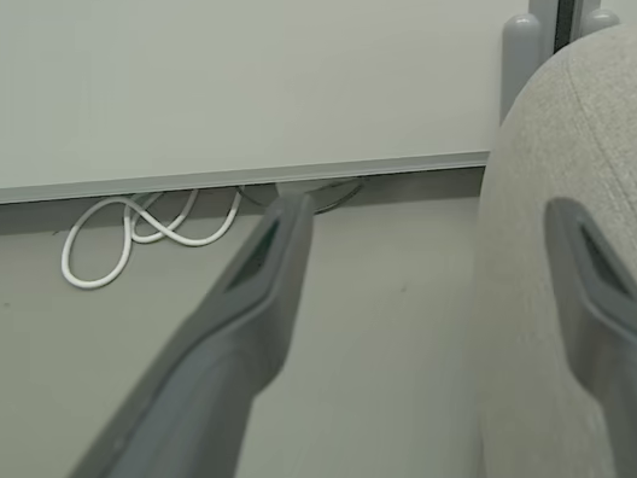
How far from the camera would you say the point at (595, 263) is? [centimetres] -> 8.3 cm.
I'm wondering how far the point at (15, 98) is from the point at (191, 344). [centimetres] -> 66.4 cm.
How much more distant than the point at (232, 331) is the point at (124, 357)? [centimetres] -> 54.4 cm.
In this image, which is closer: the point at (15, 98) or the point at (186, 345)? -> The point at (186, 345).
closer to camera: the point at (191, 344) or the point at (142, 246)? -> The point at (191, 344).
